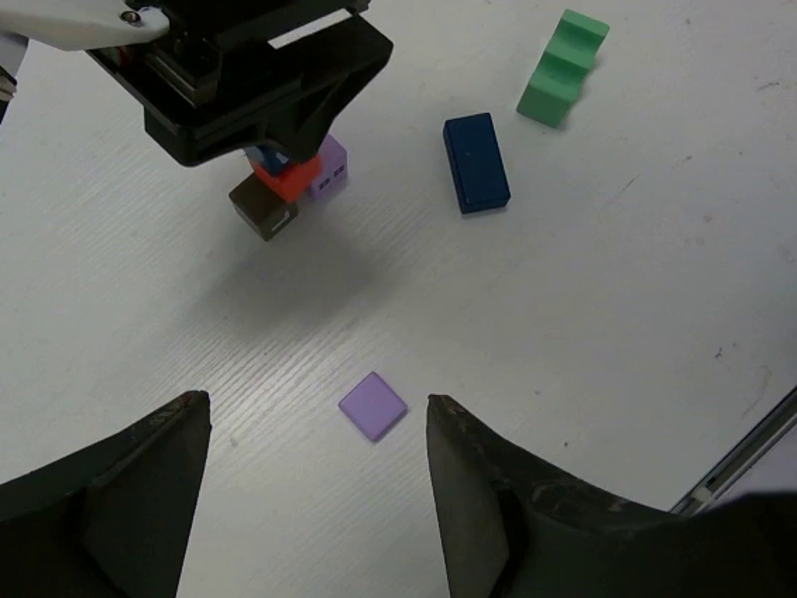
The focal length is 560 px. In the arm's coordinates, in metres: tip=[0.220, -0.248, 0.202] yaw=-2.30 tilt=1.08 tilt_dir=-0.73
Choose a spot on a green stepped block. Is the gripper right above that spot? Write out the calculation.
Green stepped block: pixel (564, 68)
Where the gripper would land: (330, 433)
Offset right in the picture ≈ 0.146 m
Offset up in the picture ≈ 0.223 m
Picture right, in the arm's axes = (cos(yaw), sin(yaw)) = (cos(-2.30), sin(-2.30)) = (-0.666, -0.746)
Picture up, in the arm's axes = (-sin(yaw), cos(yaw)) = (0.746, -0.666)
Move = offset right × picture right + offset up × picture up = 0.146 × (-0.666, -0.746) + 0.223 × (0.746, -0.666) = (0.069, -0.257) m
New position = tip + move = (0.220, -0.248) + (0.069, -0.257) = (0.289, -0.505) m
Distance to move = √(0.069² + (-0.257)²) = 0.266 m
Lined up (within 0.02 m)? 0.266 ≥ 0.02, so no
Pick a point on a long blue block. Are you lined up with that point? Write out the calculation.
Long blue block: pixel (477, 162)
Where the gripper would land: (330, 433)
Offset right in the picture ≈ 0.092 m
Offset up in the picture ≈ 0.167 m
Picture right, in the arm's axes = (cos(yaw), sin(yaw)) = (cos(-2.30), sin(-2.30)) = (-0.666, -0.746)
Picture up, in the arm's axes = (-sin(yaw), cos(yaw)) = (0.746, -0.666)
Move = offset right × picture right + offset up × picture up = 0.092 × (-0.666, -0.746) + 0.167 × (0.746, -0.666) = (0.063, -0.180) m
New position = tip + move = (0.220, -0.248) + (0.063, -0.180) = (0.283, -0.428) m
Distance to move = √(0.063² + (-0.180)²) = 0.191 m
Lined up (within 0.02 m)? 0.191 ≥ 0.02, so no
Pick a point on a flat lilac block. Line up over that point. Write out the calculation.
Flat lilac block: pixel (374, 406)
Where the gripper would land: (330, 433)
Offset right in the picture ≈ 0.026 m
Offset up in the picture ≈ 0.015 m
Picture right, in the arm's axes = (cos(yaw), sin(yaw)) = (cos(-2.30), sin(-2.30)) = (-0.666, -0.746)
Picture up, in the arm's axes = (-sin(yaw), cos(yaw)) = (0.746, -0.666)
Move = offset right × picture right + offset up × picture up = 0.026 × (-0.666, -0.746) + 0.015 × (0.746, -0.666) = (-0.006, -0.029) m
New position = tip + move = (0.220, -0.248) + (-0.006, -0.029) = (0.214, -0.277) m
Distance to move = √((-0.006)² + (-0.029)²) = 0.030 m
Lined up already (within 0.02 m)? 0.030 ≥ 0.02, so no
